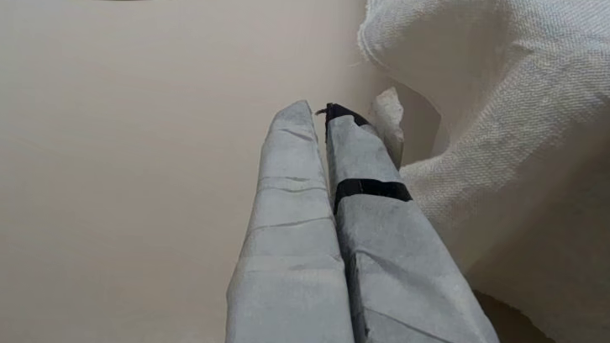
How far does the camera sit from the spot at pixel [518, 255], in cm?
19.5 cm or so.
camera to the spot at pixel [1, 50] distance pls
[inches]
Looks like 13.7 in.
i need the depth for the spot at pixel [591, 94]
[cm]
The camera is 14.0 cm from the spot at pixel [591, 94].
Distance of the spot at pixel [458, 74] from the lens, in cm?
Approximately 17.9 cm.
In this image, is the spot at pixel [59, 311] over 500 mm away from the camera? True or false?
false
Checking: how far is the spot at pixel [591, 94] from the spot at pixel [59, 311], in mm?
Looks like 224 mm.
